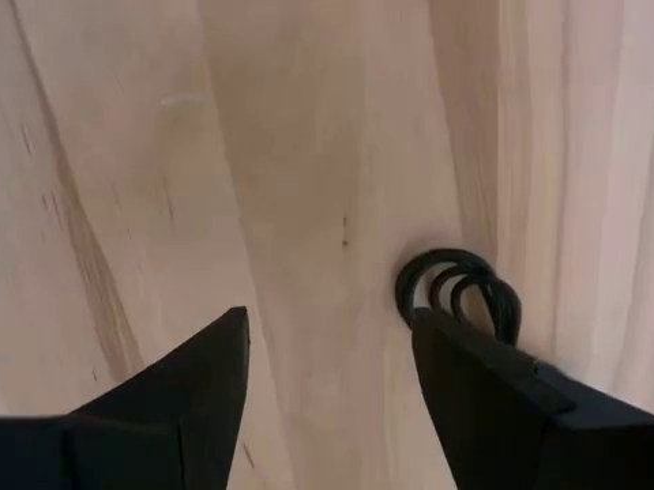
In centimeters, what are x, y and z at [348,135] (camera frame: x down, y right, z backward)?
(-3.7, 0.7, -15.1)

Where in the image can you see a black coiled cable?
(459, 294)

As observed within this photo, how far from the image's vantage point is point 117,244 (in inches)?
5.59

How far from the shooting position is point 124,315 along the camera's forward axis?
15.0cm

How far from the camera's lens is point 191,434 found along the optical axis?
6.0 centimetres

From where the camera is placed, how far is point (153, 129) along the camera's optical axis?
134 millimetres

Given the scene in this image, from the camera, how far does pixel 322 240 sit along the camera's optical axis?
0.527 feet

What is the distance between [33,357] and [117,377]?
0.097 feet

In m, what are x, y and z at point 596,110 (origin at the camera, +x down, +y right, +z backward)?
(-0.051, 0.101, -0.173)

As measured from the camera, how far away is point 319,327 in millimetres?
172

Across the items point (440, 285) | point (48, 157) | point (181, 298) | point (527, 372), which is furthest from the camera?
point (440, 285)

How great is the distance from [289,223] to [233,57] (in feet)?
0.187

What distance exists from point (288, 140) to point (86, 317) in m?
0.093

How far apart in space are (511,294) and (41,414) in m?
0.187

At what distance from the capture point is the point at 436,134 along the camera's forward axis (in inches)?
6.27

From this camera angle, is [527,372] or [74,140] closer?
[527,372]

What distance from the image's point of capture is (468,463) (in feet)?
0.269

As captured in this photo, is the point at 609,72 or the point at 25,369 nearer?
the point at 25,369
